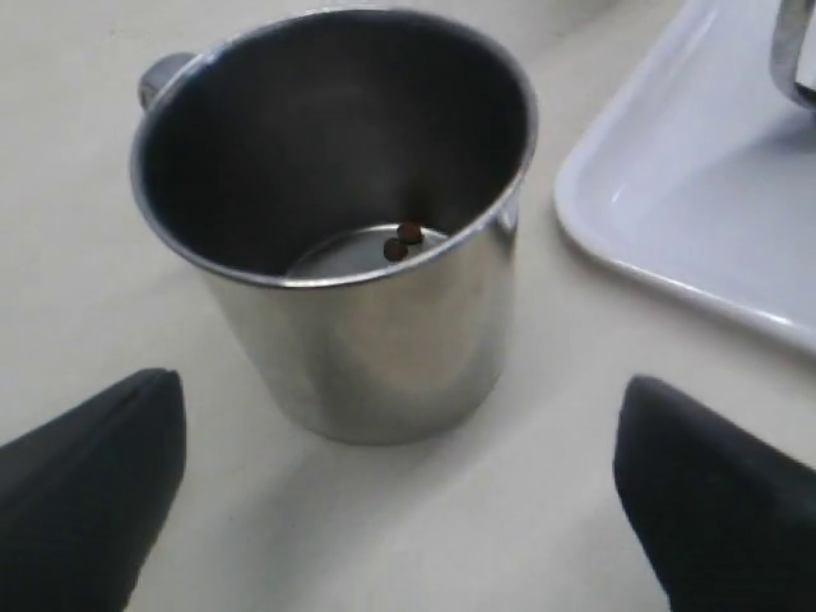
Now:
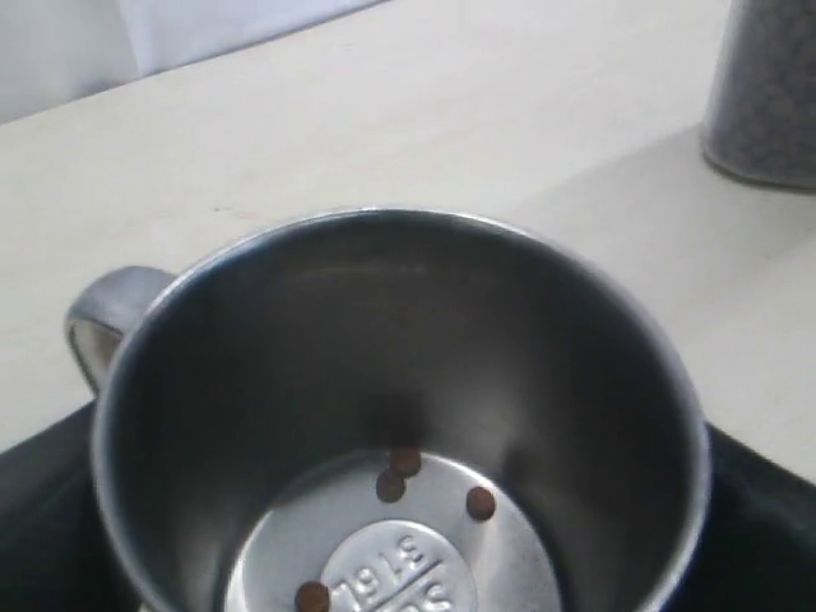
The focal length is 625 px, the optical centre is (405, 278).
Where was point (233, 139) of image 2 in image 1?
out of view
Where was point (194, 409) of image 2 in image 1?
on the gripper
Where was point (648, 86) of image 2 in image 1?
out of view
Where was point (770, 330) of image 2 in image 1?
[548, 87]
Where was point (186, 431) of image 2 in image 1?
on the gripper
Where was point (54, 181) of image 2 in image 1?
out of view
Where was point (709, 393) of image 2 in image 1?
hidden
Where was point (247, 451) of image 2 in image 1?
on the gripper
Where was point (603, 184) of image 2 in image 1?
out of view
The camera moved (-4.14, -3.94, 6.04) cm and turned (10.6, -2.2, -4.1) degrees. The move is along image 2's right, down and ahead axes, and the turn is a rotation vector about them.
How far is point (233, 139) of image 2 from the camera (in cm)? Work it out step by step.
In image 1: out of view, so can't triangulate
Depth ≈ 31.0 cm
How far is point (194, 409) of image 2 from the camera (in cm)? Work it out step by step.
In image 1: it moves with the camera, so can't triangulate
Depth ≈ 9.4 cm
